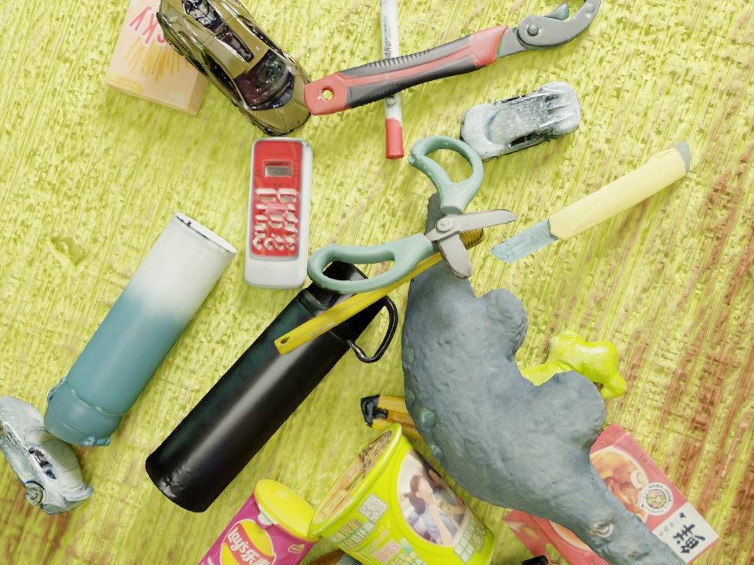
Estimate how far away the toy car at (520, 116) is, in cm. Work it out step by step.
Opposite edges: (460, 139), (578, 101)
Actual size parallel to the image plane ≈ 10.6 cm
Size in the image = √((578 − 460)² + (139 − 101)²) = 124 px
Focal length ≈ 720 px
Depth = focal length × actual size / size in the image = 720 × 10.6 / 124 = 61.5 cm
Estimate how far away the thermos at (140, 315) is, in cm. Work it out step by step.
Opposite edges: (206, 227), (62, 441)
Actual size parallel to the image plane ≈ 22.5 cm
Size in the image = √((206 − 62)² + (441 − 227)²) = 258 px
Depth = focal length × actual size / size in the image = 720 × 22.5 / 258 = 62.8 cm
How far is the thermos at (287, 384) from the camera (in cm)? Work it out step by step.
Opposite edges: (177, 505), (386, 296)
Actual size parallel to the image plane ≈ 25.0 cm
Size in the image = √((386 − 177)² + (505 − 296)²) = 296 px
Depth = focal length × actual size / size in the image = 720 × 25.0 / 296 = 60.8 cm
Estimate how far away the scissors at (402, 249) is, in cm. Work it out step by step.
Opposite edges: (468, 146), (332, 291)
Actual size parallel to the image plane ≈ 16.2 cm
Size in the image = √((468 − 332)² + (291 − 146)²) = 199 px
Depth = focal length × actual size / size in the image = 720 × 16.2 / 199 = 58.6 cm
